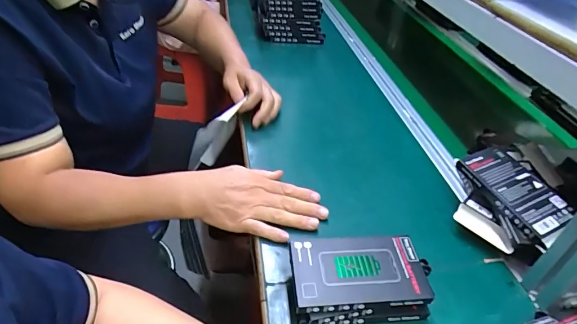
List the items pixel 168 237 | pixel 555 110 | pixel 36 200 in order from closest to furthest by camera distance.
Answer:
pixel 36 200
pixel 555 110
pixel 168 237

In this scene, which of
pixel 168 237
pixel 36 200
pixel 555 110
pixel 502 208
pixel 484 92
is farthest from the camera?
pixel 168 237

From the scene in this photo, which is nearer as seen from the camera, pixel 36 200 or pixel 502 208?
pixel 502 208

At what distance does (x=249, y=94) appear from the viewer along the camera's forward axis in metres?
0.639

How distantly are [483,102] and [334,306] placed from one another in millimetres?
849

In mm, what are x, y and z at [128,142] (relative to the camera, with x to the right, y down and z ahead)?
(-262, -31, 632)

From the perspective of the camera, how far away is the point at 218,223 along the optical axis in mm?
474

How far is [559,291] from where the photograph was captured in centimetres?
37.8

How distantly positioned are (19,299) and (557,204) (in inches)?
21.01

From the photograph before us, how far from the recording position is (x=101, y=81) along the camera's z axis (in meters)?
0.595

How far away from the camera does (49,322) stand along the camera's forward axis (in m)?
0.279

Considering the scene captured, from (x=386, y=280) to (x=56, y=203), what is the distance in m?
0.413

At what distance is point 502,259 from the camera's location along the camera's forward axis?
44.6 cm

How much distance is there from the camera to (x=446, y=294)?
0.407m

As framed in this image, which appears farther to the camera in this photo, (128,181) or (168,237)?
(168,237)

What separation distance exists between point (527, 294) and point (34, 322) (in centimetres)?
47.3

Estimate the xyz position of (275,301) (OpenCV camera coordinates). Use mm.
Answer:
(-13, 142, 383)

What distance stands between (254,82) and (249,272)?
23.89 inches

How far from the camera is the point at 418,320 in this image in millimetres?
379

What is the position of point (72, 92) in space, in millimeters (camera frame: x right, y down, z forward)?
(-305, -99, 549)

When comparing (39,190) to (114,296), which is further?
(39,190)

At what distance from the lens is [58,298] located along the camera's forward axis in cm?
28.9

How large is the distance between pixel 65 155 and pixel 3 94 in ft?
0.338
